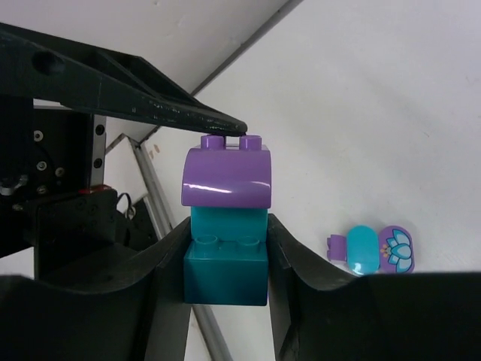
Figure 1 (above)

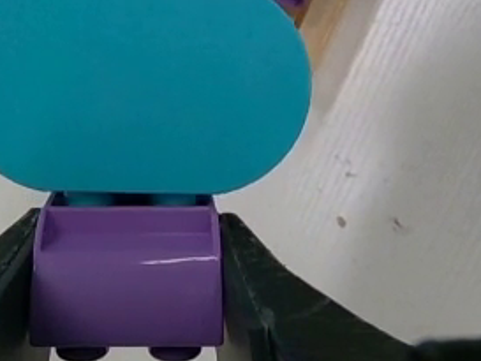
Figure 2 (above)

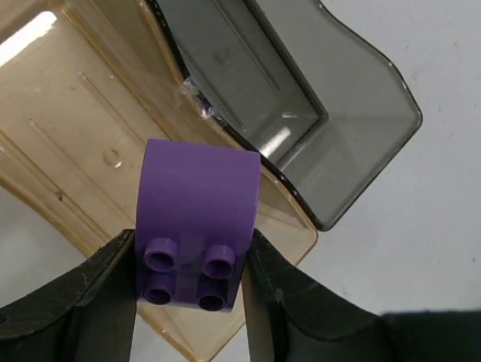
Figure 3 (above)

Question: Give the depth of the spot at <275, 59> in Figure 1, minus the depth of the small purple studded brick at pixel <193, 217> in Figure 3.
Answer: 48.9 cm

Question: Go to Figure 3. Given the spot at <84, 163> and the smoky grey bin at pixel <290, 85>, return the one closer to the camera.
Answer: the spot at <84, 163>

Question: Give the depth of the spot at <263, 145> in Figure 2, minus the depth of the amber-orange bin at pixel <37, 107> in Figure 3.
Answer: -7.2 cm

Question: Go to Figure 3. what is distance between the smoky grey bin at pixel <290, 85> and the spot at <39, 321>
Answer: 21.3 cm

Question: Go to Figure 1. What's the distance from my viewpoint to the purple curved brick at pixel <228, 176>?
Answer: 10.8 cm

